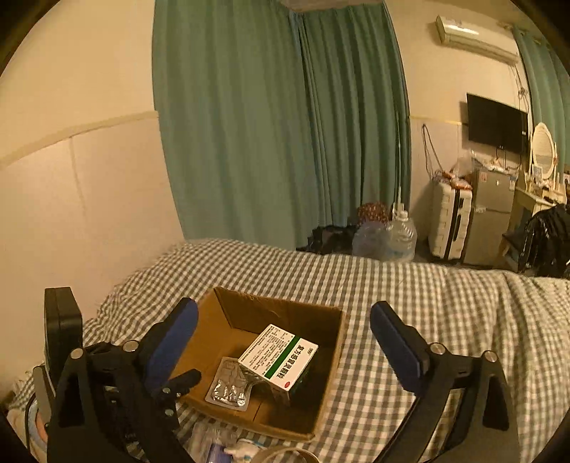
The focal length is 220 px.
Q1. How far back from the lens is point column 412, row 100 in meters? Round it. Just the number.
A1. 1.4

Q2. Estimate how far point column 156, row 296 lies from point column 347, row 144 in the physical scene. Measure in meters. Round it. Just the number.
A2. 2.0

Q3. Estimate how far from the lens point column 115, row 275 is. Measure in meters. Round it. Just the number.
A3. 0.5

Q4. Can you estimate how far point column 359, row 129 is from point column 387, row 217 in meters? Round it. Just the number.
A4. 0.9

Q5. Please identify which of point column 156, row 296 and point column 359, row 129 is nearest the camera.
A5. point column 156, row 296

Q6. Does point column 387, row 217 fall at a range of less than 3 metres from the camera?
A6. Yes.

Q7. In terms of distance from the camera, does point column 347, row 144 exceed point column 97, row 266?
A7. Yes.

